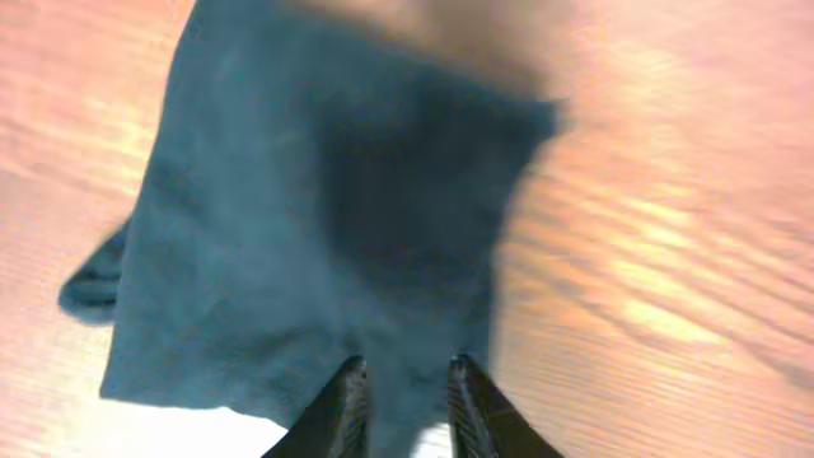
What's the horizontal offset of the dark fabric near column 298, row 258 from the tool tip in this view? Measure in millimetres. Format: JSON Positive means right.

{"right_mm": -48}

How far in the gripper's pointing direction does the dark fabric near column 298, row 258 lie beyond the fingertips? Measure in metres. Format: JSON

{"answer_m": 0.084}

